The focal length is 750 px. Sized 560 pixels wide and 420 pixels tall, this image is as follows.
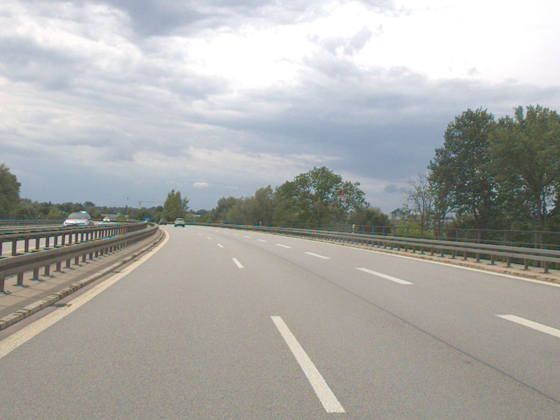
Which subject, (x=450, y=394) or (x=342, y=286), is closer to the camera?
(x=450, y=394)

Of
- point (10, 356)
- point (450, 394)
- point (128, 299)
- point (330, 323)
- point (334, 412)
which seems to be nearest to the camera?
point (334, 412)

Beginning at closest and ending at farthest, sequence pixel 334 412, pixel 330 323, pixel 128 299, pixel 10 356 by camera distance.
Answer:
pixel 334 412
pixel 10 356
pixel 330 323
pixel 128 299

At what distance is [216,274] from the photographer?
20.9 meters

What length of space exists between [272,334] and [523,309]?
534cm

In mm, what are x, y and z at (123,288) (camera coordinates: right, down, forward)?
(-3411, 1628, 16212)

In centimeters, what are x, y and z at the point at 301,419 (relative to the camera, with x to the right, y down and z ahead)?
(17, 154, 577)

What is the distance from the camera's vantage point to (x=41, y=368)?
25.0 ft

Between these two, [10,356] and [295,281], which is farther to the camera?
[295,281]

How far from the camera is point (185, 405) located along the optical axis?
6113 mm

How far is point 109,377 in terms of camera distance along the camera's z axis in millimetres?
7202

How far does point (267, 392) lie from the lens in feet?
21.9

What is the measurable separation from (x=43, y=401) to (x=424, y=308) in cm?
830

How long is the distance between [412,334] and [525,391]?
341cm

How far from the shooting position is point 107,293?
15187 millimetres

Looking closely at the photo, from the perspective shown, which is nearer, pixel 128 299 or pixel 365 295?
pixel 128 299

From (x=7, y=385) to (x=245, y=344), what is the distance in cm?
314

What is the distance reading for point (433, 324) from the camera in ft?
37.0

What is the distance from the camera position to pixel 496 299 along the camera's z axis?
48.7ft

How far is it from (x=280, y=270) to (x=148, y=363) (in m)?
14.6

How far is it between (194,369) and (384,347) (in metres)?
2.63

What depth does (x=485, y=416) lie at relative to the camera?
595 cm

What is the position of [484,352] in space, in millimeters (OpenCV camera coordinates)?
(2395, 1604, 8889)
